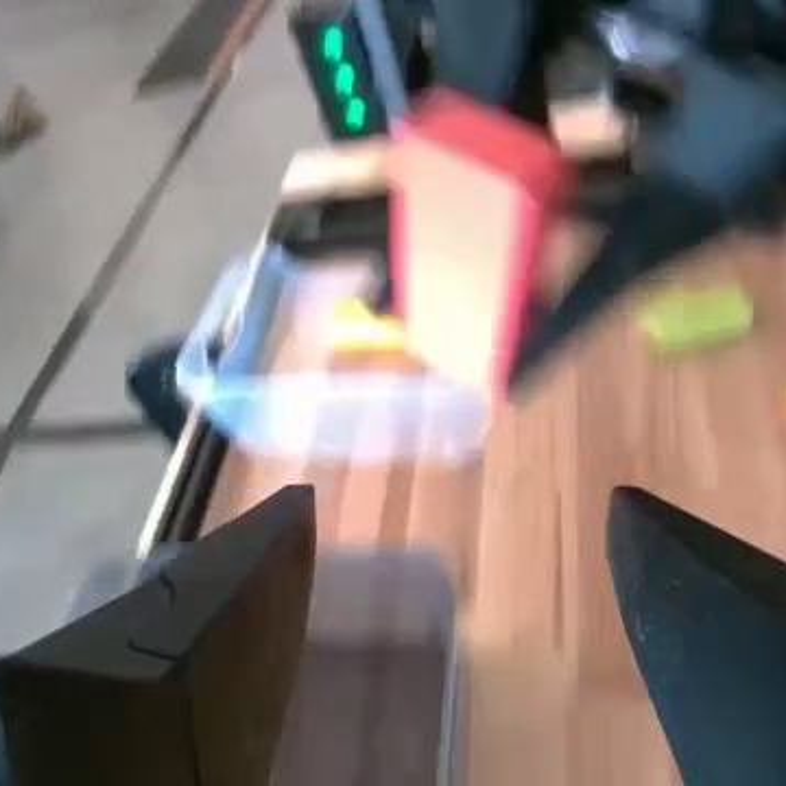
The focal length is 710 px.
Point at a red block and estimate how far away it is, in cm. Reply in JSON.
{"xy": [479, 173], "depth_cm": 12.7}
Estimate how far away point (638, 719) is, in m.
0.324
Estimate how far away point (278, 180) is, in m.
2.633
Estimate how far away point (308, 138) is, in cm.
279.0
